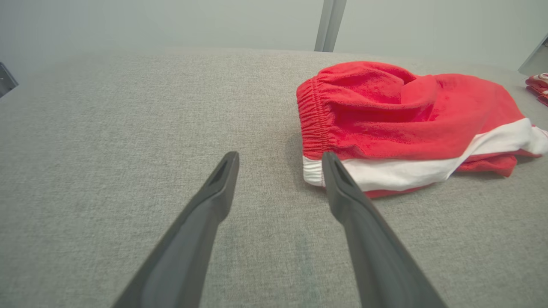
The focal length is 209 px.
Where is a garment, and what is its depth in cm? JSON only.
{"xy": [407, 119], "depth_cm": 15.6}
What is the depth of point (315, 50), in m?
0.71
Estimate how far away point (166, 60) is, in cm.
31.0
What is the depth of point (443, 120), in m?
0.16
